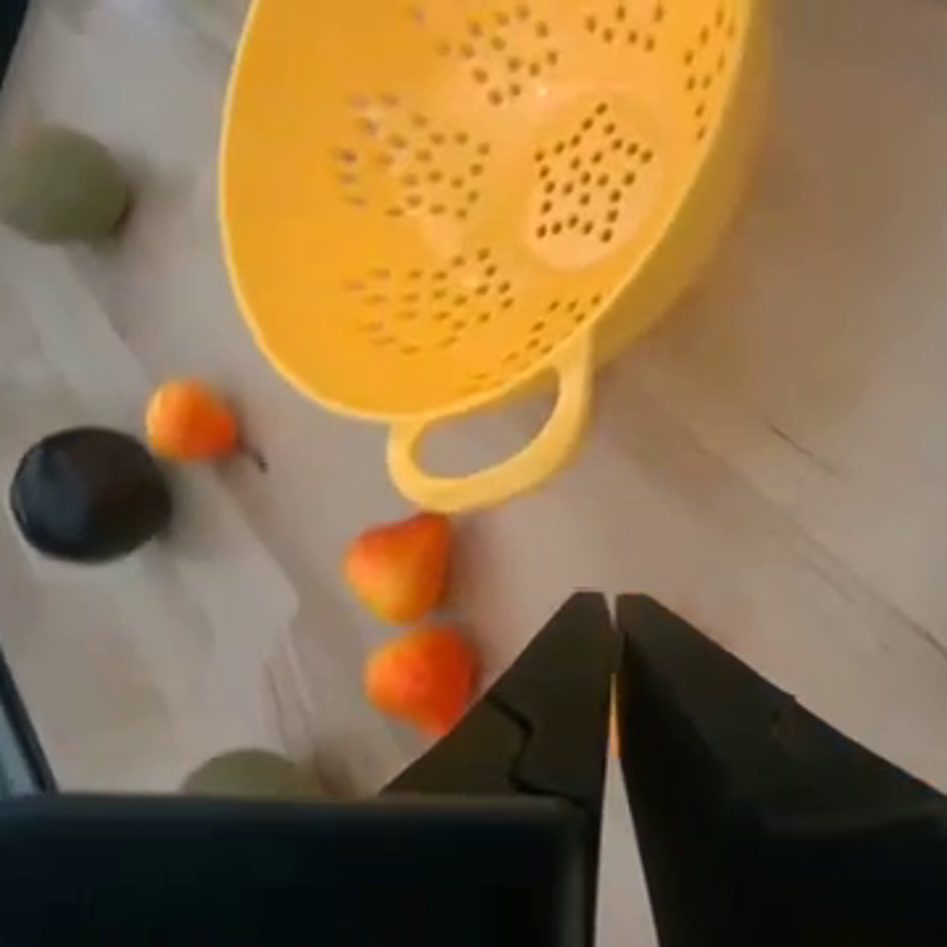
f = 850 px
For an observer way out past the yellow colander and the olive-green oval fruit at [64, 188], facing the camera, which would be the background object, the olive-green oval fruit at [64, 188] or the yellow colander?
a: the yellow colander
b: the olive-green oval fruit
a: the yellow colander
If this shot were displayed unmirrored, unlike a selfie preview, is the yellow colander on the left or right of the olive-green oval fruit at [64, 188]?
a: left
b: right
b: right
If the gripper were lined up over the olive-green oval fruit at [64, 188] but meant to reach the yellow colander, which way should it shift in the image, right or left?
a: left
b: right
b: right
